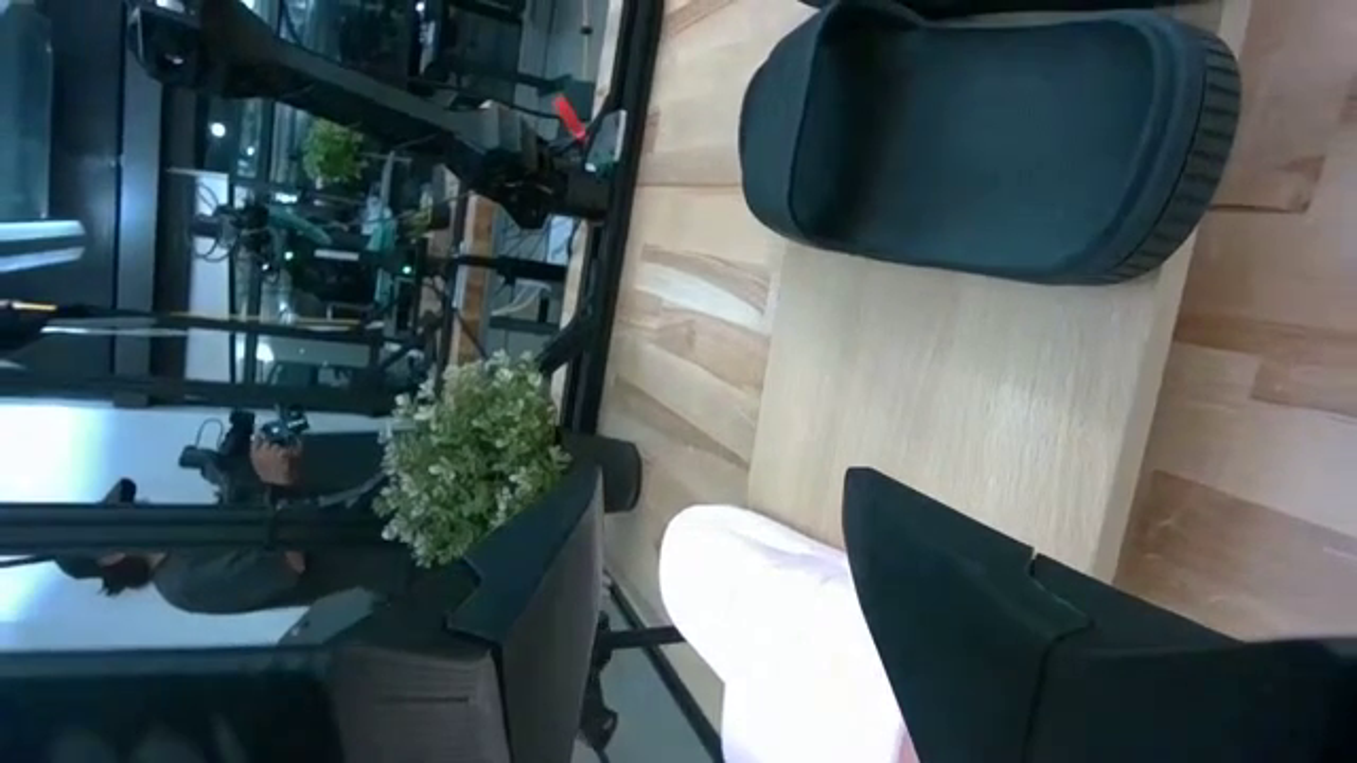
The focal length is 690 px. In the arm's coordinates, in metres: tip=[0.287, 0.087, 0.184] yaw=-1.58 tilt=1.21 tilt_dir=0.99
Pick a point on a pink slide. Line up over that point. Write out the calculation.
Pink slide: at (785, 634)
Going straight down, the gripper lands: right of the picture
Error right in the picture ≈ -0.118 m
Error up in the picture ≈ -0.048 m
Picture right, in the arm's axes = (cos(yaw), sin(yaw)) = (cos(-1.58), sin(-1.58)) = (-0.009, -1.000)
Picture up, in the arm's axes = (-sin(yaw), cos(yaw)) = (1.000, -0.009)
Move = error right × picture right + error up × picture up = -0.118 × (-0.009, -1.000) + (-0.048) × (1.000, -0.009) = (-0.047, 0.118) m
Goal = tip + move = (0.287, 0.087) + (-0.047, 0.118) = (0.240, 0.205) m
Distance to move = √((-0.047)² + 0.118²) = 0.127 m
Lined up before the move (within 0.02 m)? 0.127 ≥ 0.02, so no
